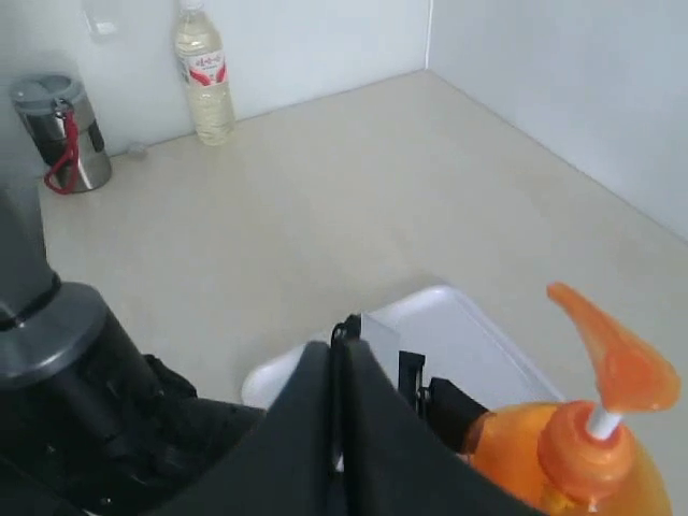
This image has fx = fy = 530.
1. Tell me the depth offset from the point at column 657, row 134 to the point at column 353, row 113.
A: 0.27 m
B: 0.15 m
A
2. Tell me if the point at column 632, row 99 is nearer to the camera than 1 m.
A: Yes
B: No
A
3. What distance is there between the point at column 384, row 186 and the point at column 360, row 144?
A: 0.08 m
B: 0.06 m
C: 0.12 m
C
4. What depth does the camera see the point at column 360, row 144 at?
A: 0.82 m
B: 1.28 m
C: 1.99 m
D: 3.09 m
A
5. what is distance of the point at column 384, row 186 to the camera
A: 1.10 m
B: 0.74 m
B
